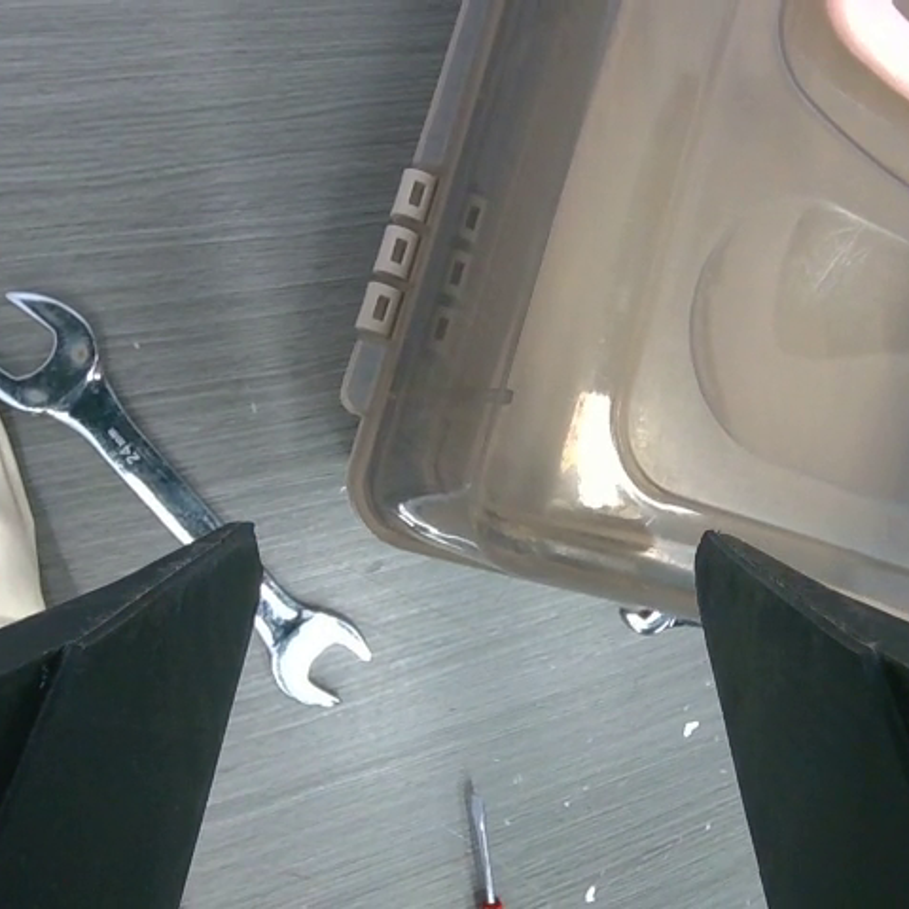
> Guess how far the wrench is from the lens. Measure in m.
0.308 m
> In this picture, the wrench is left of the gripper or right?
Left
